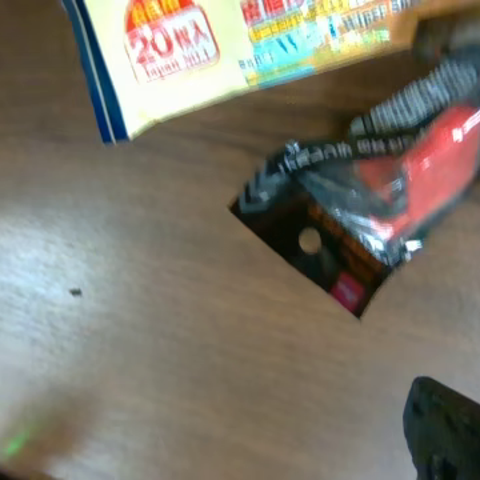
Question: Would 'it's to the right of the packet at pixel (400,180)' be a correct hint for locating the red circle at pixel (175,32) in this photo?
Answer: no

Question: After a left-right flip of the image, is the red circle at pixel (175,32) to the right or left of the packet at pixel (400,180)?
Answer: right

